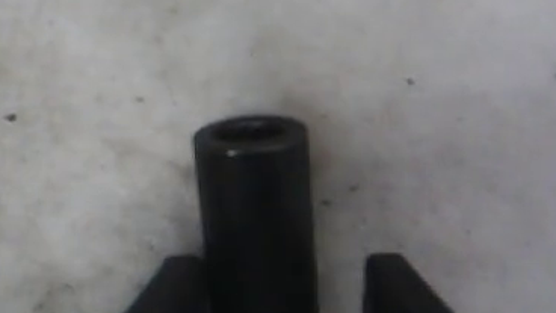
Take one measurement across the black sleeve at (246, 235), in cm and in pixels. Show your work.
Real size: about 1.7 cm
Edge pixels: (203, 238), (313, 231)
Size in the image = sqrt((313 - 203)^2 + (238 - 231)^2) = 110 px
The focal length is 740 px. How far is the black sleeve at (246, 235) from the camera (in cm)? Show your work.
Depth = focal length * real size / size in the image = 740 * 1.7 / 110 = 11.4 cm
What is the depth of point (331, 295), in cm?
13.2
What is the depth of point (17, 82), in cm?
11.8
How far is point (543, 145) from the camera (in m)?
0.13
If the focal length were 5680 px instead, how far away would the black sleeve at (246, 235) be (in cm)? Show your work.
Depth = focal length * real size / size in the image = 5680 * 1.7 / 110 = 87.8 cm
